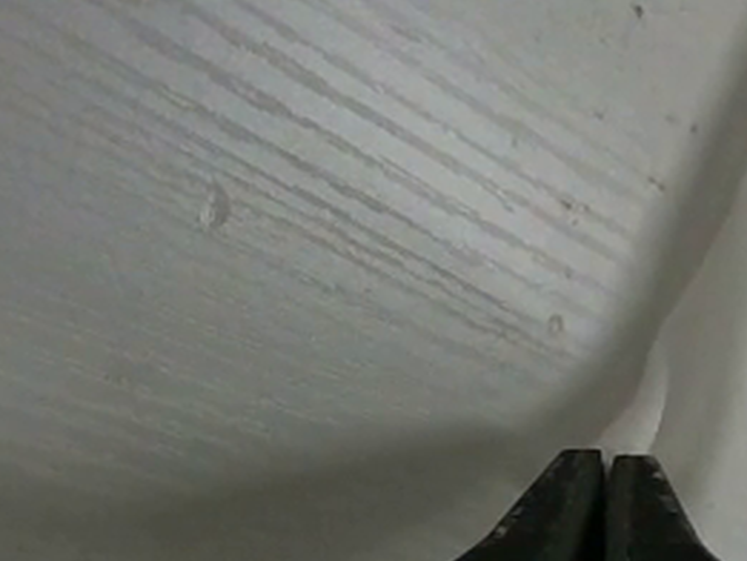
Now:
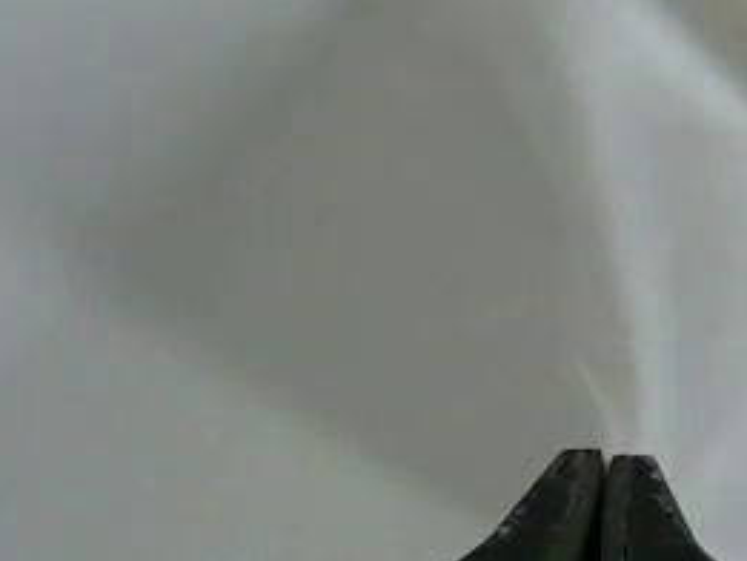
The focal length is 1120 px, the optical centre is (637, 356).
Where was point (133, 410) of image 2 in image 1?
out of view
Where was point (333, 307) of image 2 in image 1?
out of view
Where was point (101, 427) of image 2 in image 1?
out of view
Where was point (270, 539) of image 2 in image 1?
out of view
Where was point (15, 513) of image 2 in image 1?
out of view
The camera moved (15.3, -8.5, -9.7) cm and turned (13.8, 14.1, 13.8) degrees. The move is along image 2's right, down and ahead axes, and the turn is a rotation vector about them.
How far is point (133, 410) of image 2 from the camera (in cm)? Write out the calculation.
Same point in image 1: out of view, so can't triangulate
Depth: about 33.3 cm
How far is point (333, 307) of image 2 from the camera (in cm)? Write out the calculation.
Same point in image 1: out of view, so can't triangulate
Depth: about 39.7 cm
